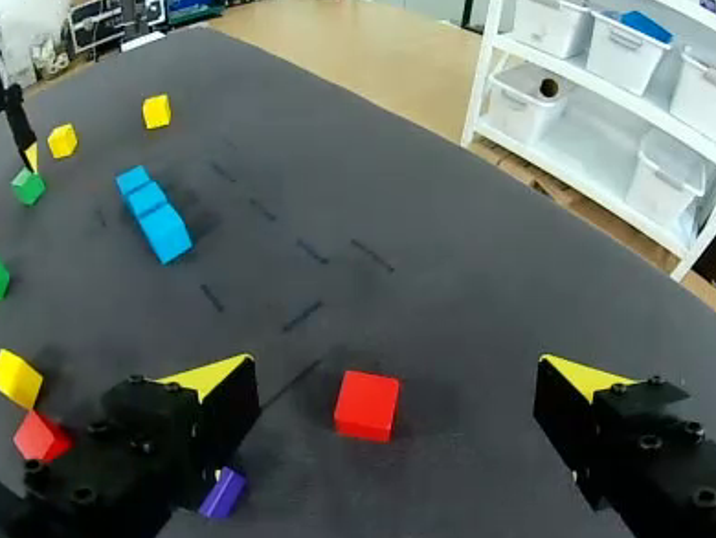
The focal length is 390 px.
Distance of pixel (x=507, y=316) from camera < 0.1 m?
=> No
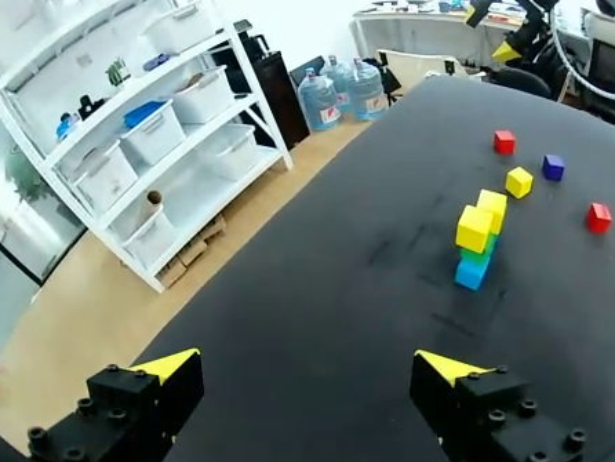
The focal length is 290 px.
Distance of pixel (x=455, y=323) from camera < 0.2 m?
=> No
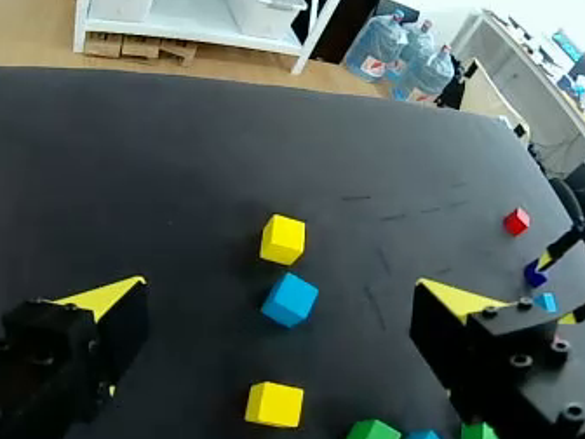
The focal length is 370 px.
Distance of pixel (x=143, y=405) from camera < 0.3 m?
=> Yes
